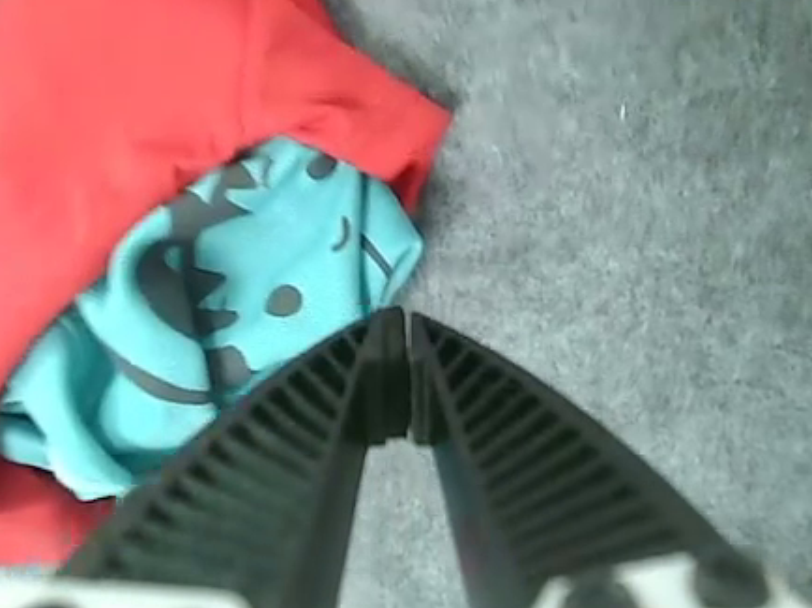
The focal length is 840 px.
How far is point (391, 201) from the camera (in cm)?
24.8
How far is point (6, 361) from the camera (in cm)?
21.7
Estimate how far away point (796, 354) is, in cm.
26.2
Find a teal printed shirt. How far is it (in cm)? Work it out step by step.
Pixel: (246, 279)
Edges: (0, 451), (377, 181)
Size in the image = √((377 - 0)² + (451 - 181)²) = 464 px
Physical size ≈ 12.5 cm
Distance from the camera = focal length × physical size / size in the image = 840 × 12.5 / 464 = 22.6 cm
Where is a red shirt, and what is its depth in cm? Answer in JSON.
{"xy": [49, 111], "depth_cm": 23.2}
